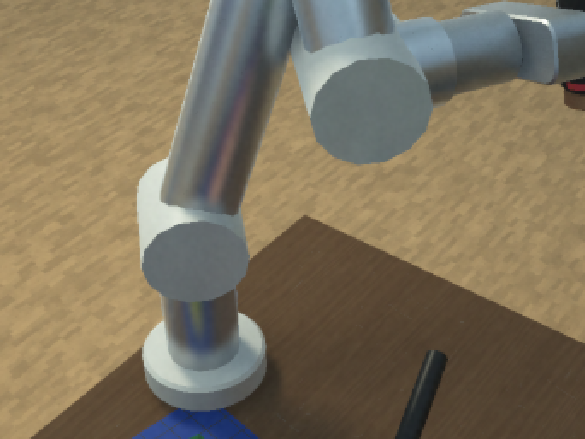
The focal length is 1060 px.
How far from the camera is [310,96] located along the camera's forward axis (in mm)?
824

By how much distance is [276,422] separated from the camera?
1.08m

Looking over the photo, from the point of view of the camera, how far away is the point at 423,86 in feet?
2.68

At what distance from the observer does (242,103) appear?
907 millimetres

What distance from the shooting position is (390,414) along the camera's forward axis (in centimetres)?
108.8

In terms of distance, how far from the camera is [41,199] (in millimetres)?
2642
